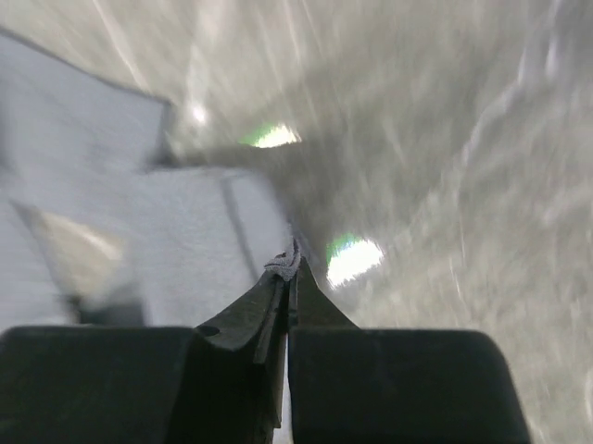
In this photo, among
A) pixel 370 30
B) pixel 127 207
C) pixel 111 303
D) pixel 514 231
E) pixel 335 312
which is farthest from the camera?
pixel 111 303

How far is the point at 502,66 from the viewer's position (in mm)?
209

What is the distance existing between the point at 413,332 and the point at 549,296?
267 mm

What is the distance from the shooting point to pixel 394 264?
0.258 metres

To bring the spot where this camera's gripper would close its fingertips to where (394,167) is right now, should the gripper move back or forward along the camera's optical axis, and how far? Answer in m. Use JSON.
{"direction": "forward", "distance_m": 0.088}

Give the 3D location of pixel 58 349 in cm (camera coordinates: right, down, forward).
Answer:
(-2.2, 1.2, 3.3)

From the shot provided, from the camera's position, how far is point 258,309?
3.53 inches

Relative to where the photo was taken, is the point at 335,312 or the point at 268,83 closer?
the point at 335,312

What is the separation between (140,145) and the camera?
26.5 centimetres

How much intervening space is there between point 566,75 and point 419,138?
8.6cm

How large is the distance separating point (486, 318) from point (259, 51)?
0.240 m

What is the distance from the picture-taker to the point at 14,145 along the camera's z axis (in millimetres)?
285

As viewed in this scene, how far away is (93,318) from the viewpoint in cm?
32.6

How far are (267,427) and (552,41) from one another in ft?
0.787

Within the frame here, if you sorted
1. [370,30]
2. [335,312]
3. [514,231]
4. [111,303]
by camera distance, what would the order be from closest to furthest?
[335,312] → [370,30] → [514,231] → [111,303]

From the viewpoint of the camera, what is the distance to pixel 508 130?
219 mm

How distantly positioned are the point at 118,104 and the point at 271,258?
0.512 ft

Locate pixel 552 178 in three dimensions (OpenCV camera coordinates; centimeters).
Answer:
(15.3, -2.6, 22.2)

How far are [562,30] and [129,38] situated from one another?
264 mm

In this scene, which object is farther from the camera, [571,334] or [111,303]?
[111,303]

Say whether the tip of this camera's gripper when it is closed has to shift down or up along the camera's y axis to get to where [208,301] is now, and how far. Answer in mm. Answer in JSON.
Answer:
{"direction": "down", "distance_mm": 47}

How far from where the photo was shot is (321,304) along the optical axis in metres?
0.093

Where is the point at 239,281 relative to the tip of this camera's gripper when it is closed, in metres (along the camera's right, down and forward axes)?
(-0.045, 0.029, 0.133)

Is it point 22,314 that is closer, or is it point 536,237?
point 536,237

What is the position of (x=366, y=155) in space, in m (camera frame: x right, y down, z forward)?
(0.041, -0.042, 0.238)

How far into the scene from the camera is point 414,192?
0.240 meters

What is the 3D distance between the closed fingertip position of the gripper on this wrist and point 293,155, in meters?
0.116
